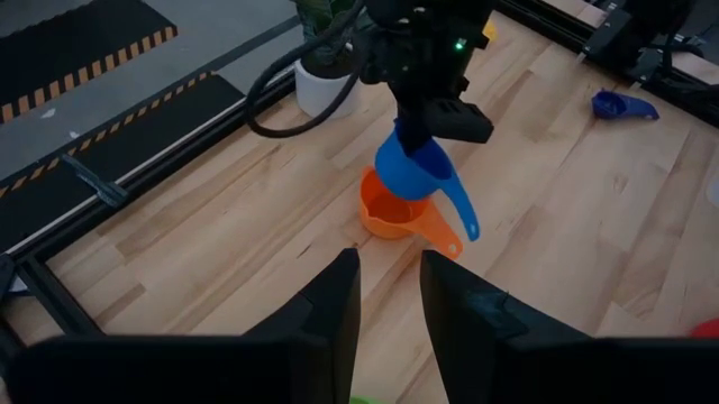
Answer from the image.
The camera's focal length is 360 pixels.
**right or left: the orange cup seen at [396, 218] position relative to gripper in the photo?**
Right.

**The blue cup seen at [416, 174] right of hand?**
Yes.

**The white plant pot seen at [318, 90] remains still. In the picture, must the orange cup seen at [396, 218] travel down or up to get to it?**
Up.

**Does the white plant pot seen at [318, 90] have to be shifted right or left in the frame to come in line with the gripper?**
Right.

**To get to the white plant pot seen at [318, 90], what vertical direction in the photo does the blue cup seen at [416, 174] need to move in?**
Up.

